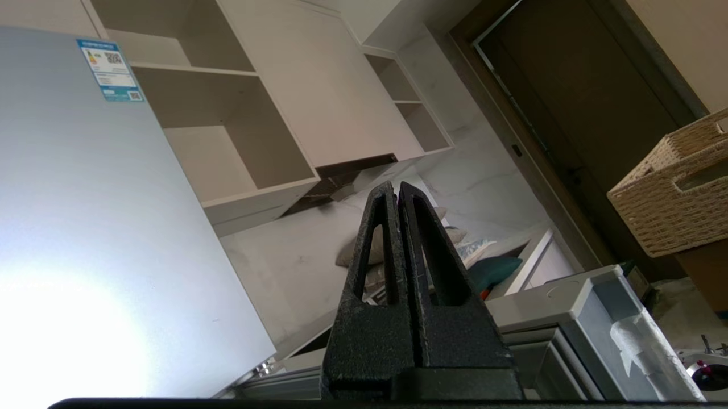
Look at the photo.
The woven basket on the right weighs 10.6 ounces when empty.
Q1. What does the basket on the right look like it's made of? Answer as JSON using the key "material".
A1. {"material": "woven wicker"}

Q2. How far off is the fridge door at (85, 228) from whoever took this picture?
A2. 523 millimetres

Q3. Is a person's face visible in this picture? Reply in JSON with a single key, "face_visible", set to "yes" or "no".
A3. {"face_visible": "no"}

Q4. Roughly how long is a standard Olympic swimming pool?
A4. An Olympic swimming pool is 50 metres long.

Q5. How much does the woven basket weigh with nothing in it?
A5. The empty woven basket weighs 10.6 ounces.

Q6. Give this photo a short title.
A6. Tilted view of a room with cabinets

